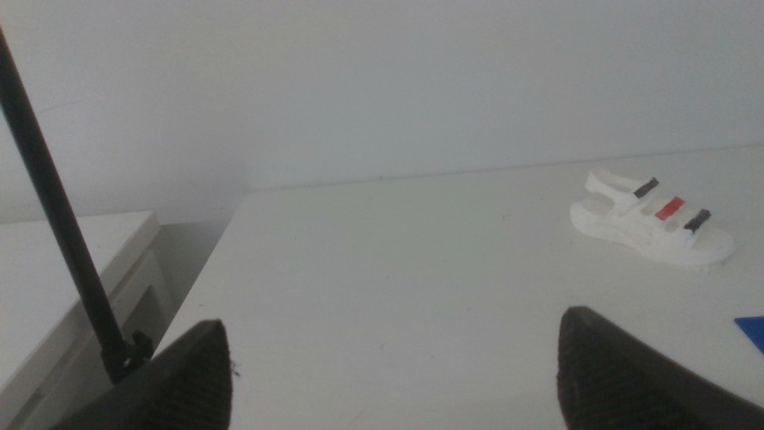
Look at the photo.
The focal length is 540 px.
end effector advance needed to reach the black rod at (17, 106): 282 millimetres
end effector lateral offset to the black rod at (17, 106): 257 millimetres to the left
